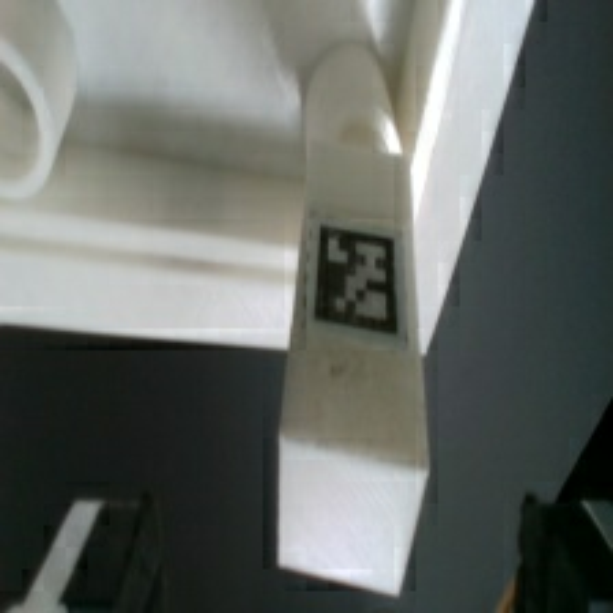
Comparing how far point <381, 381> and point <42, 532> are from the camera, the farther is point <42, 532>.
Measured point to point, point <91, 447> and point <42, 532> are 6.3 centimetres apart.
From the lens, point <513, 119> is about 18.2 centimetres away.
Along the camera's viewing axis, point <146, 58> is 15.4 centimetres out.
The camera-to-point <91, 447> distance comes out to 24.0 centimetres.
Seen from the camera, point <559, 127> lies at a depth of 18.6 centimetres.
